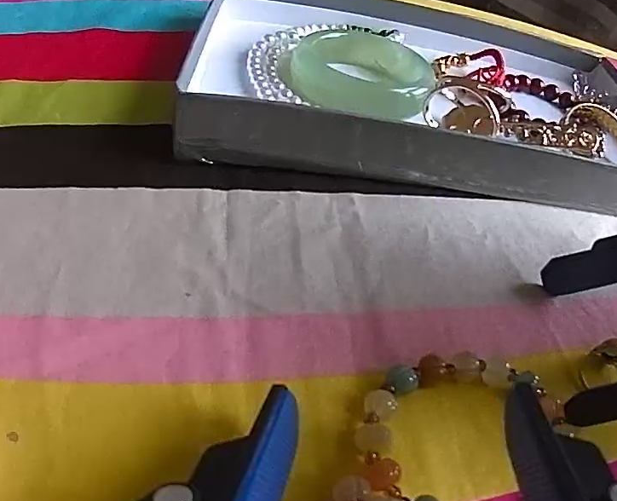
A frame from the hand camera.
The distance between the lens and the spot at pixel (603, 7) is 0.722m.
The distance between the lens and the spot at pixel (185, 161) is 0.213m.
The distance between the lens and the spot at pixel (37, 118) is 0.222m.
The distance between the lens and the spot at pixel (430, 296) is 0.181m.
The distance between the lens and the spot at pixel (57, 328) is 0.149m.
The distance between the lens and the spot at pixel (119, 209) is 0.188m.
